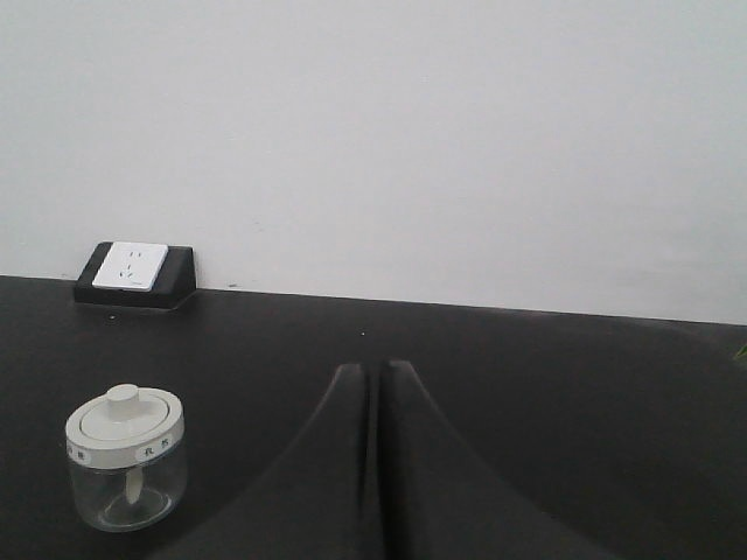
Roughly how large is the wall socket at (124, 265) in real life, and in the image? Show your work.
Real size ≈ 8.7 cm
Endpoints: (102, 264), (160, 268)
Size in pixels = √((160 - 102)² + (268 - 264)²) = 58 px
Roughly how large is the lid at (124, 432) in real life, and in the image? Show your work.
Real size ≈ 5.9 cm
Endpoints: (124, 384), (124, 467)
Size in pixels = 467 - 384 = 83 px
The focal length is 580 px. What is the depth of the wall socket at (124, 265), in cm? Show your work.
Depth = focal length × real size / size in pixels = 580 × 8.7 / 58 = 87.0 cm
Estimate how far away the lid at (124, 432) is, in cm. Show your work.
Depth = focal length × real size / size in pixels = 580 × 5.9 / 83 = 41.2 cm
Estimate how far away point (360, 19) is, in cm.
76.0
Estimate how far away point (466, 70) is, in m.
0.77
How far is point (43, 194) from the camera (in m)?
0.89
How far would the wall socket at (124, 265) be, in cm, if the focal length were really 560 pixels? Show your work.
Depth = focal length × real size / size in pixels = 560 × 8.7 / 58 = 84.0 cm
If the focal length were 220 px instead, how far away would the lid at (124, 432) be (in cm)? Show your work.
Depth = focal length × real size / size in pixels = 220 × 5.9 / 83 = 15.6 cm
